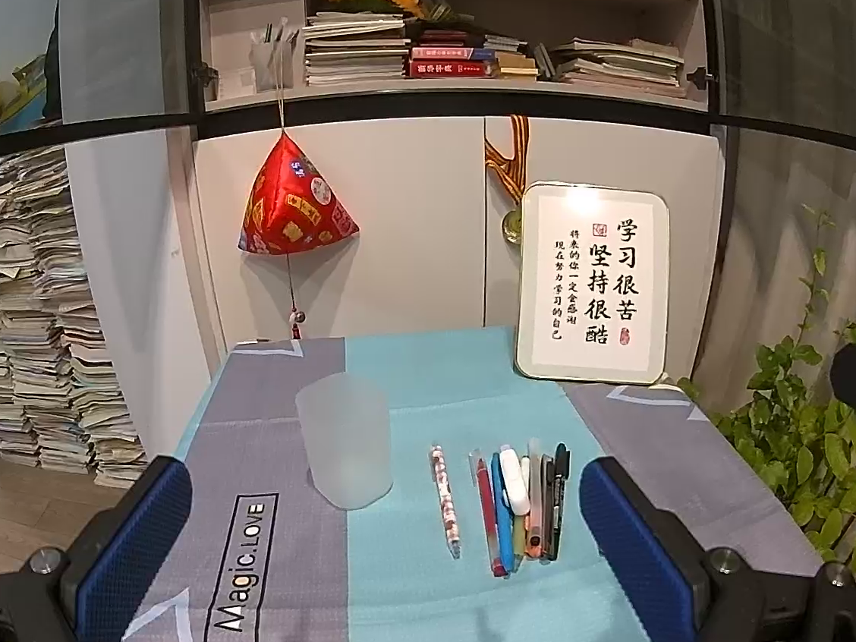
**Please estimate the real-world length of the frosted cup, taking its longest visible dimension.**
114 mm

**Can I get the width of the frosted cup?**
68 mm

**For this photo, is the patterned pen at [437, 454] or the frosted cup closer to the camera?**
the frosted cup

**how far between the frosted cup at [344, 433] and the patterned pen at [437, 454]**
123 mm

